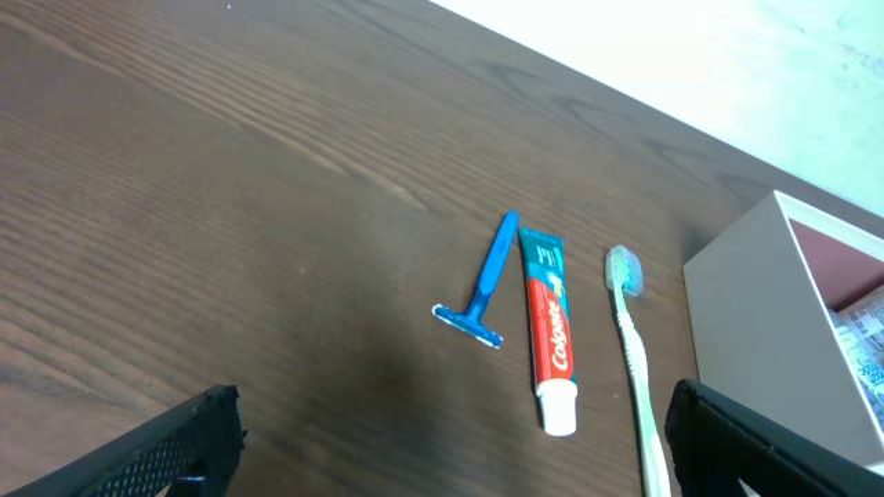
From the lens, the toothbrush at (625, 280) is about 322 mm away.
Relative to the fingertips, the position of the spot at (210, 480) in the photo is lower.
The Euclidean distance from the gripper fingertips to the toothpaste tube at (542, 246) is 237 mm.
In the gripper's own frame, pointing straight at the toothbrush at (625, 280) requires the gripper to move down.
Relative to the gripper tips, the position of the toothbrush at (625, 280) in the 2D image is higher.
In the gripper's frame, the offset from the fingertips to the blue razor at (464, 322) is 12 mm right, 80 mm down and 145 mm forward.
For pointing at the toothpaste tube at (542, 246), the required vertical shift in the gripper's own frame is down.
